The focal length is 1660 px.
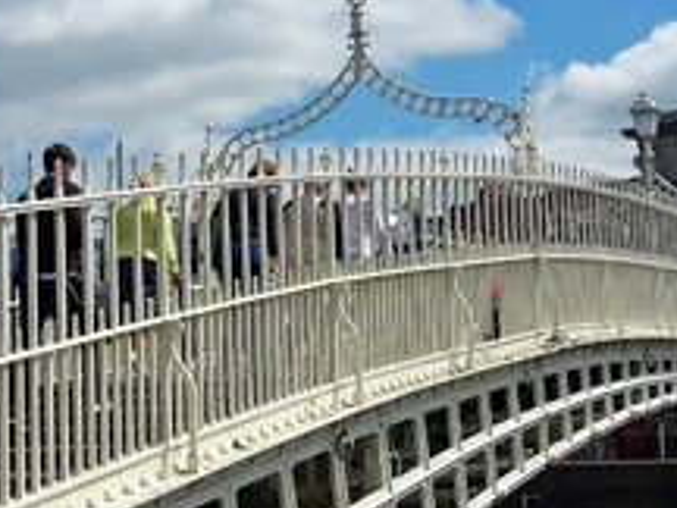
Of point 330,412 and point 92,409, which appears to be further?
point 330,412

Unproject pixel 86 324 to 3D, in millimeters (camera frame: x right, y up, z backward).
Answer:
(-1098, -307, -7191)

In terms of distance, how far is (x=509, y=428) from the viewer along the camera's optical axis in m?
11.5

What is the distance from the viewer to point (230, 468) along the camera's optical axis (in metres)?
8.05

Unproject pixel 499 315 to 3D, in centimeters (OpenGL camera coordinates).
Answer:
(115, -44, -1186)

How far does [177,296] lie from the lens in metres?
8.09

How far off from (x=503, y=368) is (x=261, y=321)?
10.5 ft

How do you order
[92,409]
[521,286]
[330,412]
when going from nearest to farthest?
[92,409] → [330,412] → [521,286]

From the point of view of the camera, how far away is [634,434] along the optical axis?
37.8 meters

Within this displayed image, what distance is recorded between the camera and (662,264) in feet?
51.1

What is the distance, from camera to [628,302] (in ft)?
48.2

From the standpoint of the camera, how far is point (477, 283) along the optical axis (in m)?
11.5

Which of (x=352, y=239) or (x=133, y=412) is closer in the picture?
(x=133, y=412)

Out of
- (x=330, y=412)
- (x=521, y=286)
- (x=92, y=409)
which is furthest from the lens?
(x=521, y=286)

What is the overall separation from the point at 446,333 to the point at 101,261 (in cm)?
387

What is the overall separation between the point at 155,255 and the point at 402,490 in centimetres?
282

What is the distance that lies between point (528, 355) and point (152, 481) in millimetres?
4916

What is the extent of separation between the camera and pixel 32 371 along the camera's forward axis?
6759 millimetres

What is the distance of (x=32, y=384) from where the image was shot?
674 centimetres

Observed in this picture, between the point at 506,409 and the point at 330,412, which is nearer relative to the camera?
the point at 330,412

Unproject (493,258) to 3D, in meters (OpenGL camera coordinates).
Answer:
(1.09, -0.04, -11.76)

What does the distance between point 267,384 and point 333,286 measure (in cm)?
93

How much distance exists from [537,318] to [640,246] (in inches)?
134
